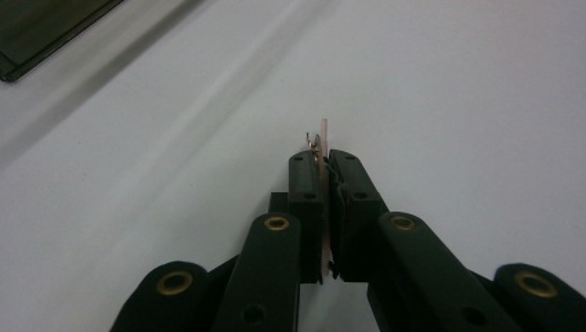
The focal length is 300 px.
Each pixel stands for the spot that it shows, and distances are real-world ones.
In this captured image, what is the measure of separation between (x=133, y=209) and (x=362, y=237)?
90 mm

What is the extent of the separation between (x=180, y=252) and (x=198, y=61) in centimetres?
9.7

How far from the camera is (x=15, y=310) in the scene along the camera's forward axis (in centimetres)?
10.1

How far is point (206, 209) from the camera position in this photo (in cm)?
11.6

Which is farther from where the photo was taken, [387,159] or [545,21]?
[545,21]

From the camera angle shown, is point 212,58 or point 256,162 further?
point 212,58

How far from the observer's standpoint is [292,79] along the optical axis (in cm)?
14.6

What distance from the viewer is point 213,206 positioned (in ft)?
0.381

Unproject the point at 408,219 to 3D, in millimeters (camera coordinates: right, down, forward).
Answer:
(28, 13, 72)

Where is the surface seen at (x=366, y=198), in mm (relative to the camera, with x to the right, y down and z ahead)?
(19, 8, 75)

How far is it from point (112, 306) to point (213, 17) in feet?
0.497

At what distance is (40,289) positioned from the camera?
10.4 cm

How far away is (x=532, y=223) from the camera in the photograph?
0.356 feet

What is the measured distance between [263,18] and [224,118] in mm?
71

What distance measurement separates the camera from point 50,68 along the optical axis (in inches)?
6.17

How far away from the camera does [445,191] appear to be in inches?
4.55

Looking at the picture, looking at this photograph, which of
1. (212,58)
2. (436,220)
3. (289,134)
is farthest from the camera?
(212,58)
